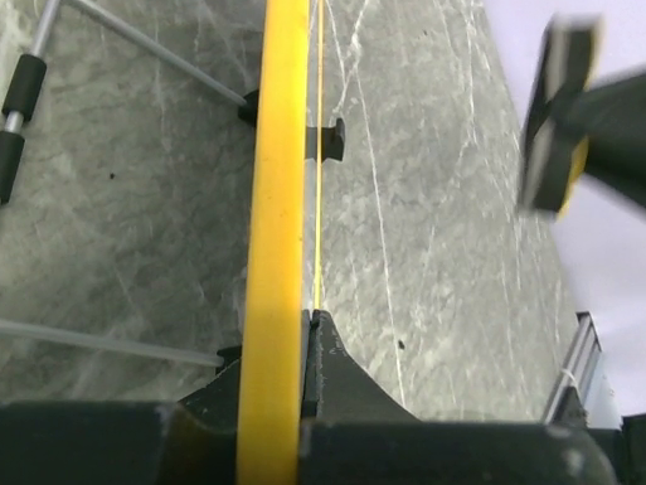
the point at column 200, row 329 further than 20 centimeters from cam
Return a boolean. True
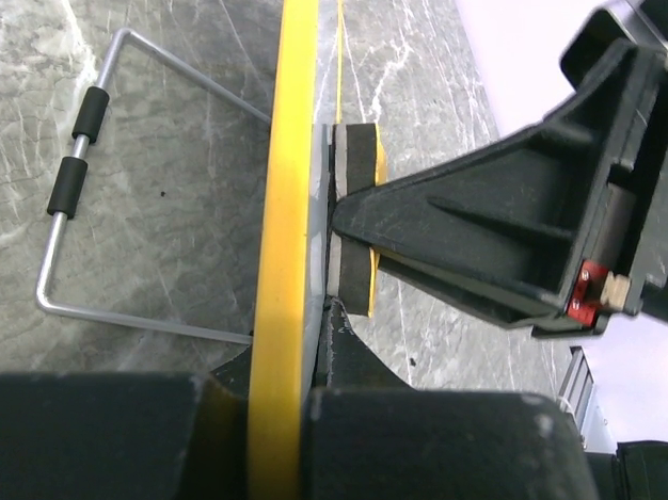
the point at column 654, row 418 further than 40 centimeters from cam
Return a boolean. True
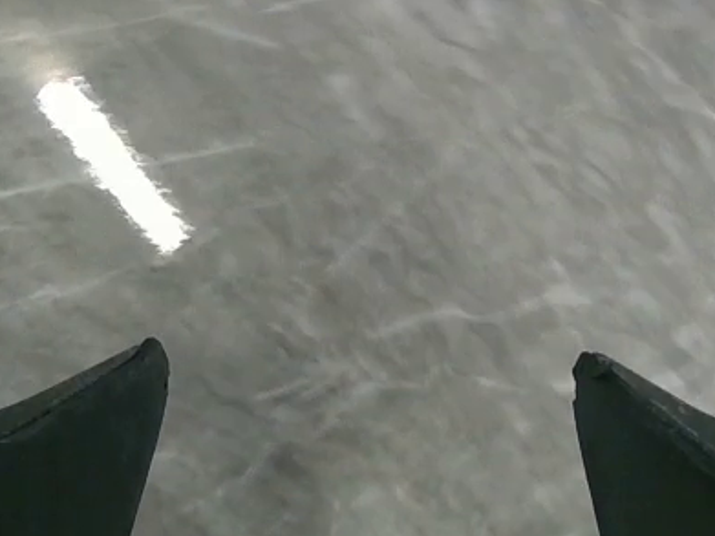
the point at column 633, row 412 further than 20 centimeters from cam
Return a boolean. False
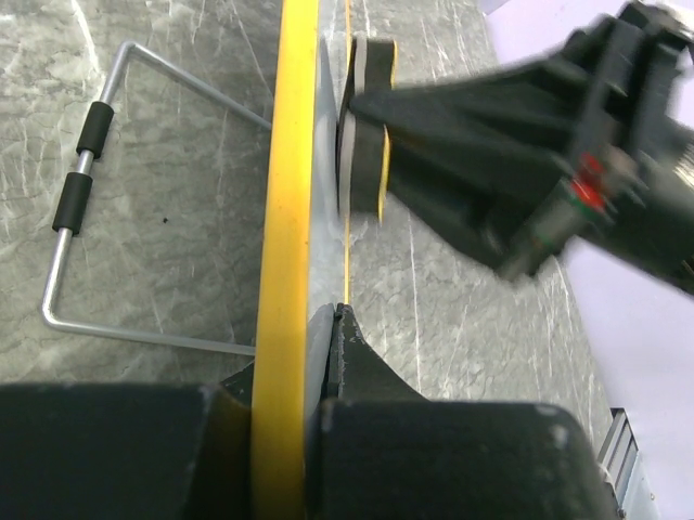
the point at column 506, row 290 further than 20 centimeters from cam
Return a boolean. True
